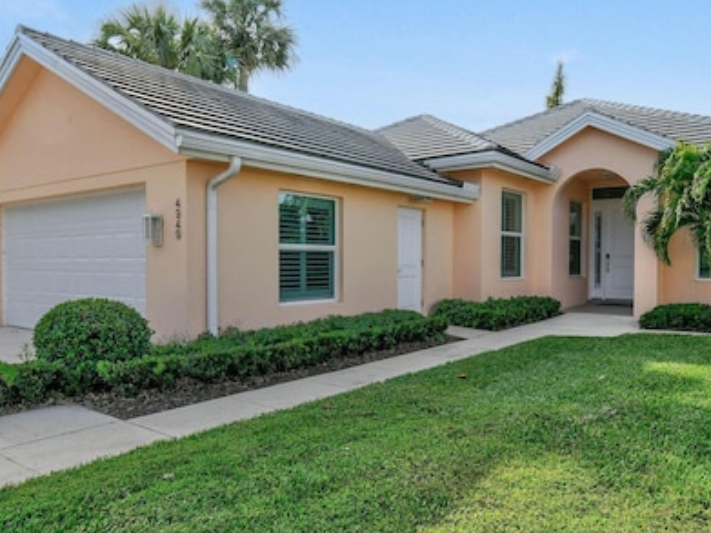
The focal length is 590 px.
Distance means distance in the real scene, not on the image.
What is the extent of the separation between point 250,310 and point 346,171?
277 centimetres

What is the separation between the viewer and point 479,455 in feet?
13.5

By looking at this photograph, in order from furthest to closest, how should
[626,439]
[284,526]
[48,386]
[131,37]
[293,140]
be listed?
[131,37]
[293,140]
[48,386]
[626,439]
[284,526]

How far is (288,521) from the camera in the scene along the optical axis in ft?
10.3

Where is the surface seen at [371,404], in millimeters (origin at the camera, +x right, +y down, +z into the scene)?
(158, 1330, 5607)

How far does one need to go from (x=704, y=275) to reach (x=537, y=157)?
14.3 feet

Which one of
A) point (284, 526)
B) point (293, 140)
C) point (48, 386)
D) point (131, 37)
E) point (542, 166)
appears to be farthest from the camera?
point (131, 37)

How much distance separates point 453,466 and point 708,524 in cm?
148

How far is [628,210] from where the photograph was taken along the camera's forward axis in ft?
39.1

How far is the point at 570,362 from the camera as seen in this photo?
7.36m

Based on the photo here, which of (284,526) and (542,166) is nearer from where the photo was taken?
(284,526)

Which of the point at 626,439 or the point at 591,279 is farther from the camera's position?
the point at 591,279

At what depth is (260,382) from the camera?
679 cm

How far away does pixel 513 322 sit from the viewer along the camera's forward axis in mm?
11404

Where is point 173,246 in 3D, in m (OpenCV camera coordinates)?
(-2.46, -0.26, 8.04)

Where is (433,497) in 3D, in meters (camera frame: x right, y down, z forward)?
(0.46, 1.37, 3.43)

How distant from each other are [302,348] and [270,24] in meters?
18.8

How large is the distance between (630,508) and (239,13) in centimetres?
2307

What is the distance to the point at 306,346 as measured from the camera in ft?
24.6

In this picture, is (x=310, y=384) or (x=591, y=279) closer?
(x=310, y=384)

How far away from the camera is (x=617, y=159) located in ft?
41.6

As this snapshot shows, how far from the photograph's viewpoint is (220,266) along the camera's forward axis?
8.25 metres

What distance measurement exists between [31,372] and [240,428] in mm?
2419
